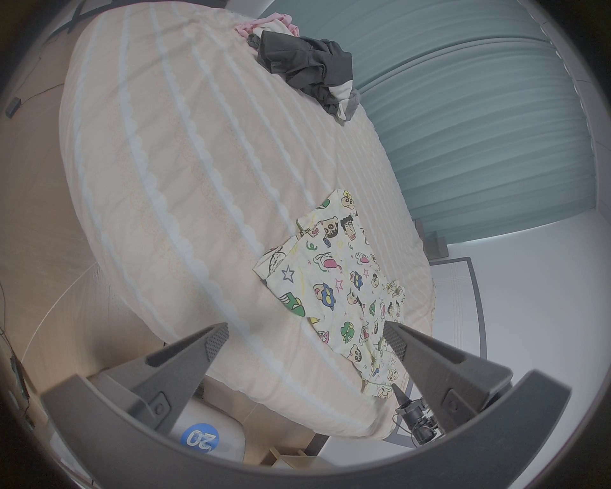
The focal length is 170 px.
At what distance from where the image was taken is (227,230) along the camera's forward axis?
0.19m

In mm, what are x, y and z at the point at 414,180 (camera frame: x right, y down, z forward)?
(1025, -606, 1312)

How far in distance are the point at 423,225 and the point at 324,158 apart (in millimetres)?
1682

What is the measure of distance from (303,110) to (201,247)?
0.43 metres

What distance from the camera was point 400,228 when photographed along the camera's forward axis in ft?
2.78

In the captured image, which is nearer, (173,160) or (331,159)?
(173,160)

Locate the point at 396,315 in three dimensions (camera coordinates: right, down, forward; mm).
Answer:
(342, 263, 534)

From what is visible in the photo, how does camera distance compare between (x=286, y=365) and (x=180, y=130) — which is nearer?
(x=180, y=130)

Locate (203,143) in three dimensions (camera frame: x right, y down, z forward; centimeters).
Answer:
(-13.6, -13.7, 17.9)

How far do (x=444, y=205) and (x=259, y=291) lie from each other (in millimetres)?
1834

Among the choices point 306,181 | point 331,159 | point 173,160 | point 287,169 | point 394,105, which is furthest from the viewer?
point 394,105

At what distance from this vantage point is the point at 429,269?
903mm

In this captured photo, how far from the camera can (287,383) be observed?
0.21 meters

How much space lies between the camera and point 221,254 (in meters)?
0.18

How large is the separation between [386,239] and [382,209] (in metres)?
0.14

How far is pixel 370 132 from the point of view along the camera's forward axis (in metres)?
0.86

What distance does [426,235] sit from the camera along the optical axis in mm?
1575

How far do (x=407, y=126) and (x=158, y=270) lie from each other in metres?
1.73

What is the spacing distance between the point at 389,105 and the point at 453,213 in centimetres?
117.5

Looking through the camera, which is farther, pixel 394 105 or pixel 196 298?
pixel 394 105

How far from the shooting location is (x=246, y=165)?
0.23m

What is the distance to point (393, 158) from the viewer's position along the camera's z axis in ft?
4.27

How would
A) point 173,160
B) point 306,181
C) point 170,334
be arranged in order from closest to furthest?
1. point 170,334
2. point 173,160
3. point 306,181
